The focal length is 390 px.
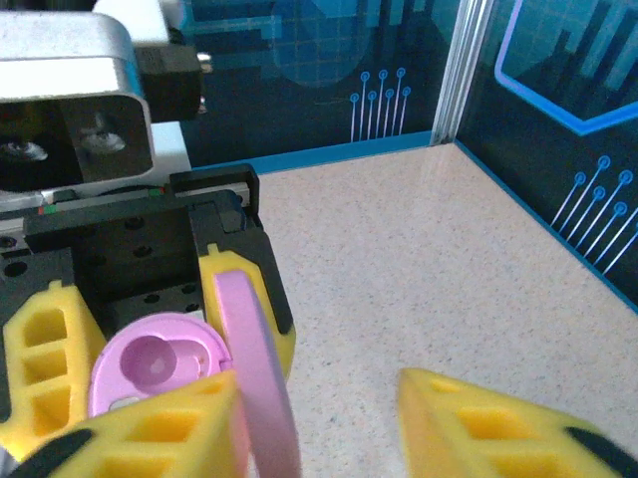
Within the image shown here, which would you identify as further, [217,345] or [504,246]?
[504,246]

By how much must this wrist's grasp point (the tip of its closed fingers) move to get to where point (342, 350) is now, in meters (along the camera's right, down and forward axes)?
(0.025, 0.093, 0.371)

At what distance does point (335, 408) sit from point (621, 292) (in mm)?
442

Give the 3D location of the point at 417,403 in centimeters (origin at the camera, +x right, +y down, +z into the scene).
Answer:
(1.9, 3.1, 7.5)

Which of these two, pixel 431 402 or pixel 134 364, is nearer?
pixel 431 402

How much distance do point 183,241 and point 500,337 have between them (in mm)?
444

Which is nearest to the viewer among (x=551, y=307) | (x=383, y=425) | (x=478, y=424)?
(x=478, y=424)

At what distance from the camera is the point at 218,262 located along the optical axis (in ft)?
0.431

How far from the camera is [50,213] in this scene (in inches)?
5.00

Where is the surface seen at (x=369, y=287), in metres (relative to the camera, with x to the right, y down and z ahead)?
(0.066, 0.060, 0.532)

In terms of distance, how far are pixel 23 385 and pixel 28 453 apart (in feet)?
0.056

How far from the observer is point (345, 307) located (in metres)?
0.508

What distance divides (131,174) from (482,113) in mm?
768

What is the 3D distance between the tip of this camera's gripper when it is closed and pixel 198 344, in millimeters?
45

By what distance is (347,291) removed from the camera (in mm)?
528

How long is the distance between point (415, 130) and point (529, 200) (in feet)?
0.943

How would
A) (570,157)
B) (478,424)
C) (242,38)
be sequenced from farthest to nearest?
(242,38) → (570,157) → (478,424)

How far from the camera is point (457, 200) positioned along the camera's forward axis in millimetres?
671

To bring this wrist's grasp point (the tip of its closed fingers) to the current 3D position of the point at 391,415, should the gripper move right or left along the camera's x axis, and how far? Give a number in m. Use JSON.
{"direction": "right", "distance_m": 0.073}

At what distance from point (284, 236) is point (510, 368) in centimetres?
35.2

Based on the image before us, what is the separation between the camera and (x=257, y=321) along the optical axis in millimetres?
87

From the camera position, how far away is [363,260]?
567 millimetres

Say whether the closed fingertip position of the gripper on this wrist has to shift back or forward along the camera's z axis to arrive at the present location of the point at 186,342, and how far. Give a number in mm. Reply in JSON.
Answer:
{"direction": "forward", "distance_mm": 24}

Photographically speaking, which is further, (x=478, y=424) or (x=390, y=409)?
(x=390, y=409)

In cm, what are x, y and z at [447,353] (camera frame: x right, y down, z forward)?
(15.0, 13.1, 46.2)

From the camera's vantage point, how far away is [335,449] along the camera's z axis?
15.11 inches

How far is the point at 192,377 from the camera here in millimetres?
116
